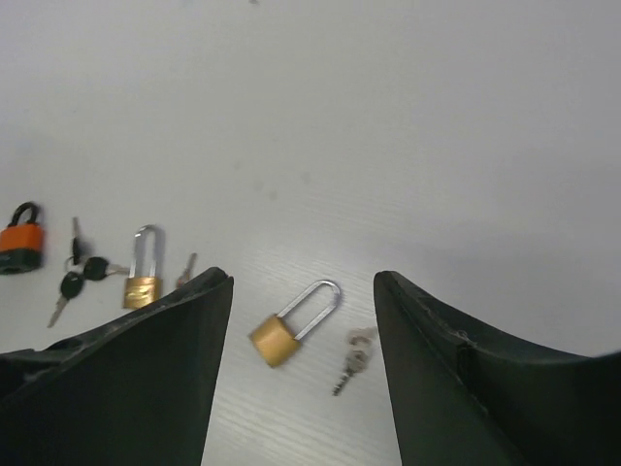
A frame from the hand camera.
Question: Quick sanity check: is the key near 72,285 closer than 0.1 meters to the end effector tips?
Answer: no

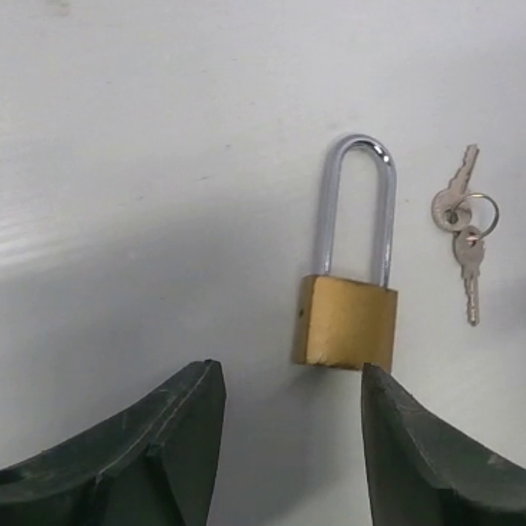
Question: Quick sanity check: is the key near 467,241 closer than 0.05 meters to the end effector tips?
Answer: no

